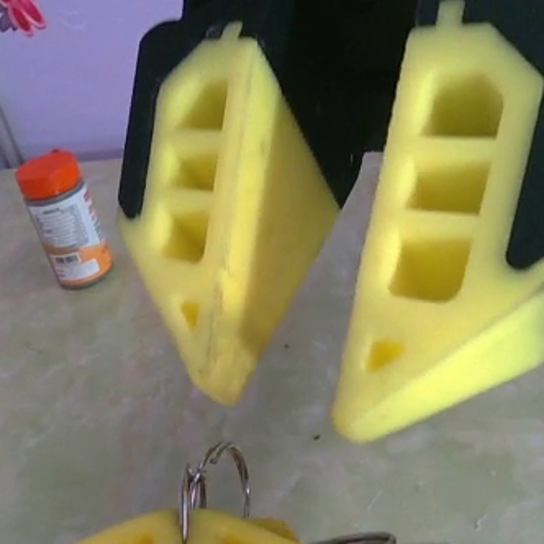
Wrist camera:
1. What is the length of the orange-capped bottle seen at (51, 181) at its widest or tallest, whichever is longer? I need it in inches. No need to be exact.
5 in
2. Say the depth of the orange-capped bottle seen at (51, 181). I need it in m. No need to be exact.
0.51 m
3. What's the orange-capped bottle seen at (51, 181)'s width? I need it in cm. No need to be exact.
5 cm
